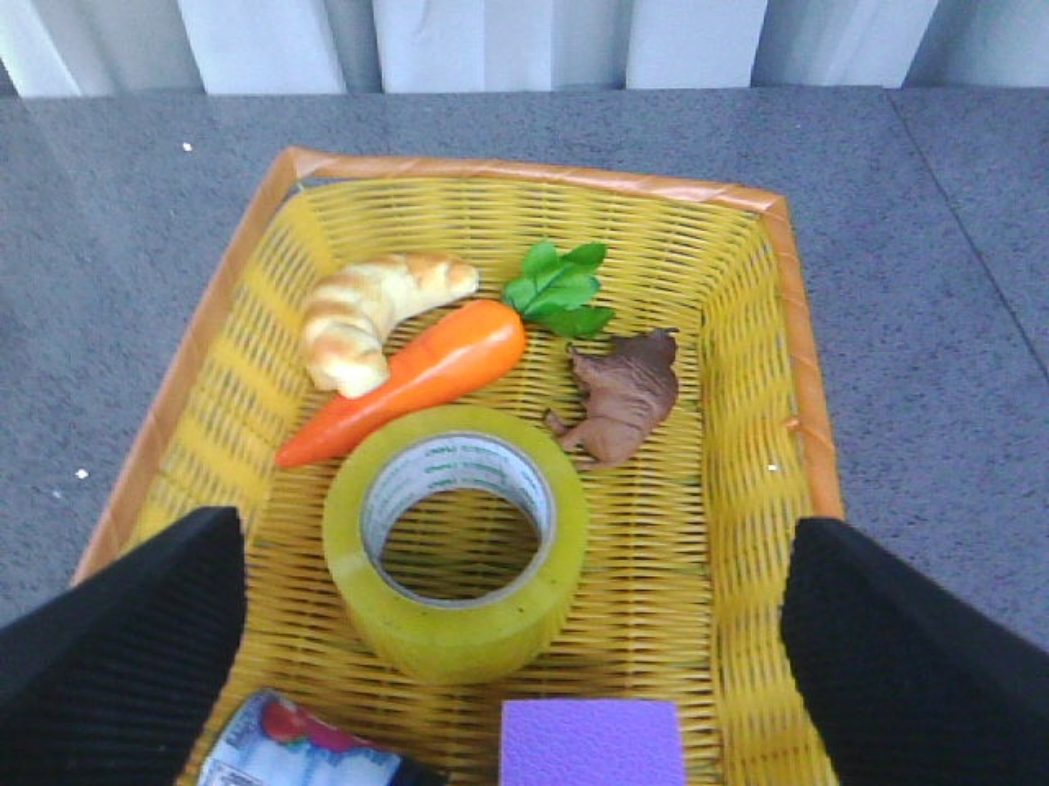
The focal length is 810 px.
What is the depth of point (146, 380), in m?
0.45
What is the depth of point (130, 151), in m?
0.56
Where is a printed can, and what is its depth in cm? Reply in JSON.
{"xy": [297, 754], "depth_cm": 28.0}
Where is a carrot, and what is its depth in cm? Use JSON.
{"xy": [420, 372], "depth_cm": 40.6}
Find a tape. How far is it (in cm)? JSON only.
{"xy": [456, 631], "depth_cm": 30.9}
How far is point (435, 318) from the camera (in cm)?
45.1
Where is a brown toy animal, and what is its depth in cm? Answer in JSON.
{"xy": [622, 397], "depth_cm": 40.6}
